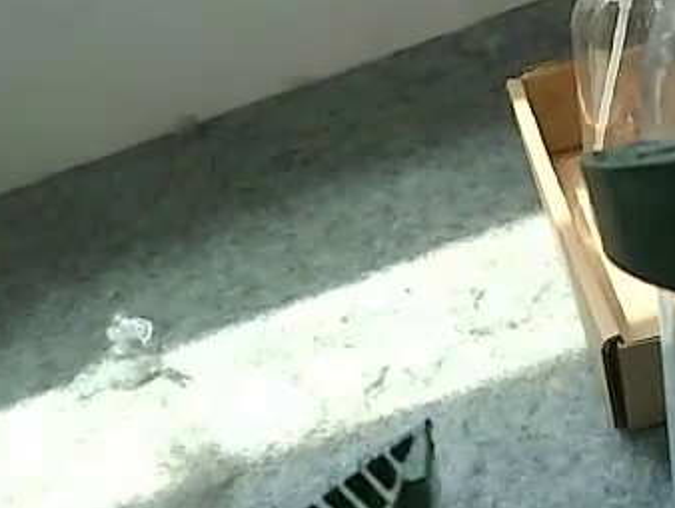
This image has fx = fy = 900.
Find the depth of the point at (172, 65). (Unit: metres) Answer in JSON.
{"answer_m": 0.485}
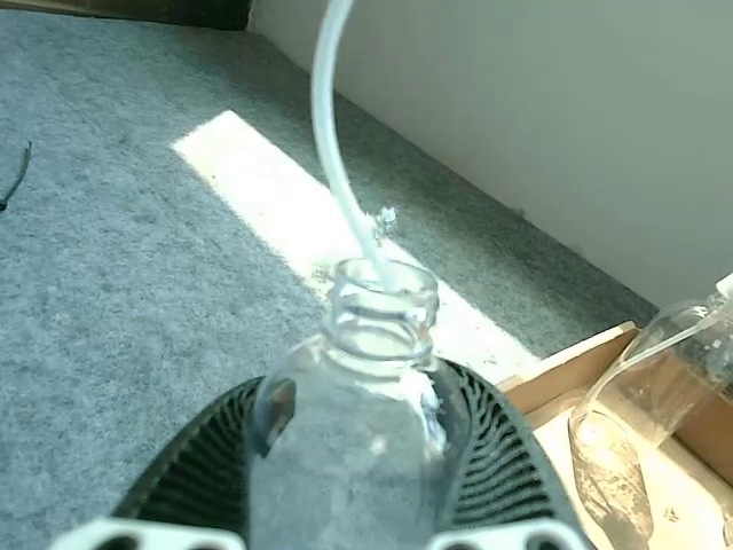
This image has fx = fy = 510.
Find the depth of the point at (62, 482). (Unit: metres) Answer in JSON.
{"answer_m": 0.185}
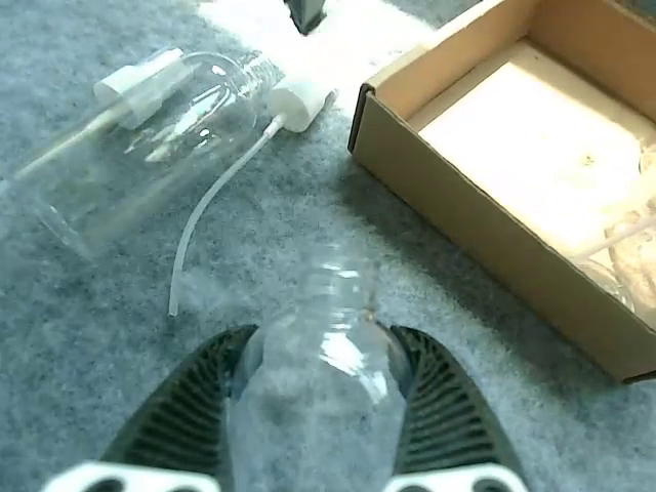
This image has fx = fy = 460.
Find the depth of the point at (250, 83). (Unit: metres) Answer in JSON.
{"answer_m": 0.232}
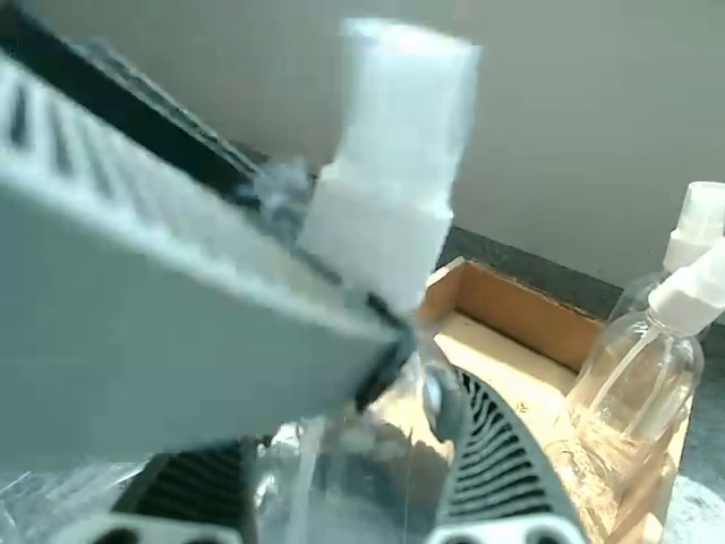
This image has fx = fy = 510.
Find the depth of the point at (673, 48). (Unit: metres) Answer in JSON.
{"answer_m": 0.354}
